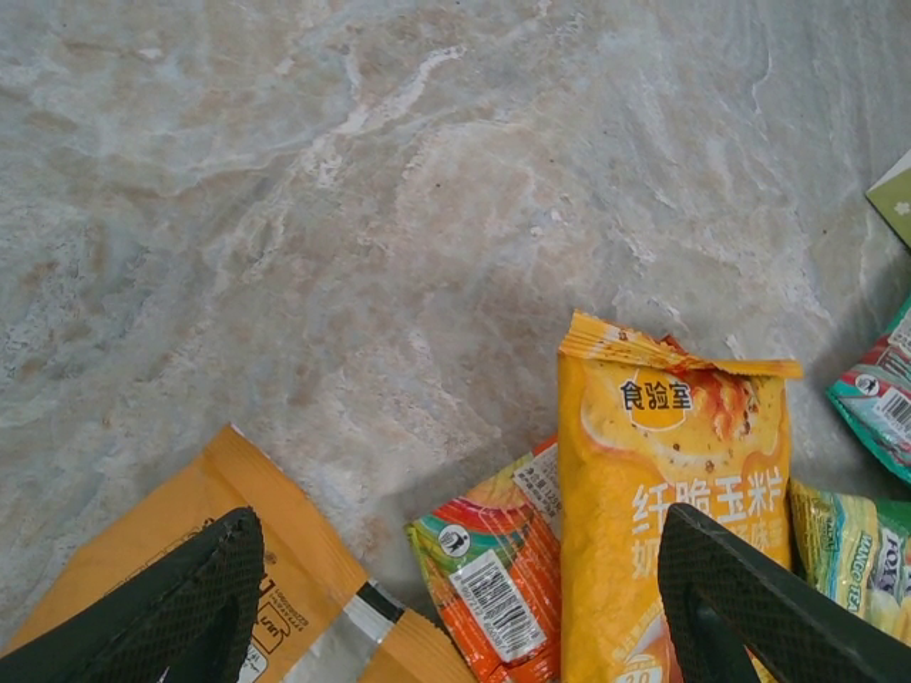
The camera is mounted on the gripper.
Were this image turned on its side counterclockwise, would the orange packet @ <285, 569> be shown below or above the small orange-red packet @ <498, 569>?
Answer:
below
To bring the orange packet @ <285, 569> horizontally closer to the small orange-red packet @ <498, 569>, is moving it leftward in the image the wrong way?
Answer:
yes
